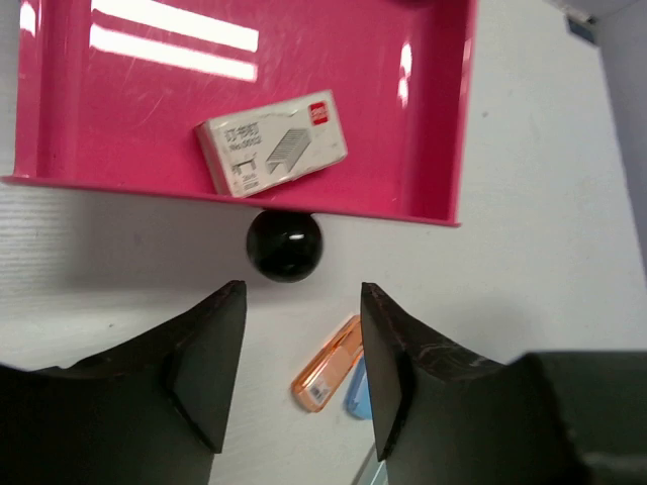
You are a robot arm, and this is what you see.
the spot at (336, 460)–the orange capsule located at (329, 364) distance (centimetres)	7.3
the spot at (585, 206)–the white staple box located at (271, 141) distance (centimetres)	58.6
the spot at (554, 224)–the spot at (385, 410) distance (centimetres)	52.0
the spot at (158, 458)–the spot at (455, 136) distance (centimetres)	17.9
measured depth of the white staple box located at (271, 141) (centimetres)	15.6
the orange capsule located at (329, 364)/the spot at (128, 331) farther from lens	orange capsule located at (329, 364)
